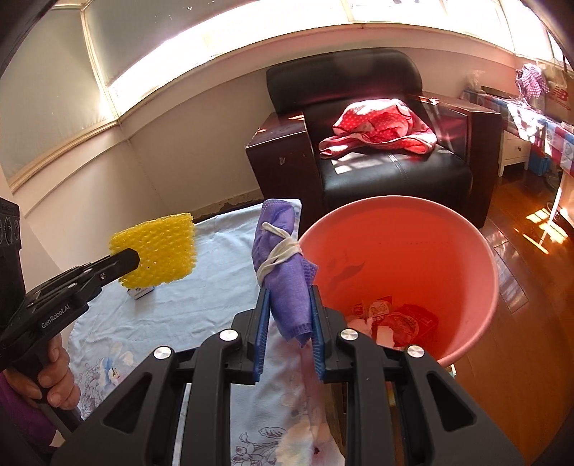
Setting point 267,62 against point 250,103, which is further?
point 250,103

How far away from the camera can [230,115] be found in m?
1.115

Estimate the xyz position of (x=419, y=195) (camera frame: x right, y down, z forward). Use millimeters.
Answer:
(418, -128, 604)

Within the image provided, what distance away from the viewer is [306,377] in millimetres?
182

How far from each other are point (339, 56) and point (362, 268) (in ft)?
3.518

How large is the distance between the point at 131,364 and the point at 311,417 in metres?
0.260

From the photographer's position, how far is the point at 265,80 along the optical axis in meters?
0.987

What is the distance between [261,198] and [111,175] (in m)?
1.023

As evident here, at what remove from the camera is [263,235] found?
144 millimetres

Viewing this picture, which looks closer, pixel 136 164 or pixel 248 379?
pixel 248 379

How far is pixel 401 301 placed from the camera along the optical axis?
1.130ft

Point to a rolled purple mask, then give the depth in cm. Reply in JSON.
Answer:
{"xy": [283, 265], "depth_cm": 12.3}

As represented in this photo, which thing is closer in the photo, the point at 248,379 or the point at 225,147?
the point at 248,379

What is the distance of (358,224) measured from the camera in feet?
0.947

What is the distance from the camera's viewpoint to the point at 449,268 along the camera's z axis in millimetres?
229

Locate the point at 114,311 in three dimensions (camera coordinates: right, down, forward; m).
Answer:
(-0.342, 0.148, 0.319)

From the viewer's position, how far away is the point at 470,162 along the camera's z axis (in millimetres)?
537

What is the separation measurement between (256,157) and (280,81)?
0.602 meters
